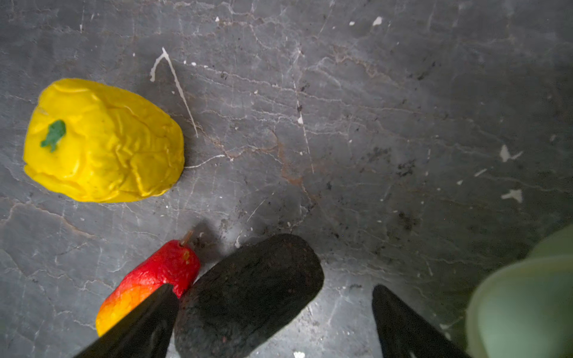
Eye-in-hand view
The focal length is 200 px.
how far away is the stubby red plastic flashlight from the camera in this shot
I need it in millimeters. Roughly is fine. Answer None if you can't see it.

None

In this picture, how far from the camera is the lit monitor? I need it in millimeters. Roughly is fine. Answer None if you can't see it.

None

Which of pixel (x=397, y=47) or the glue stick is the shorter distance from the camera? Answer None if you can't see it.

None

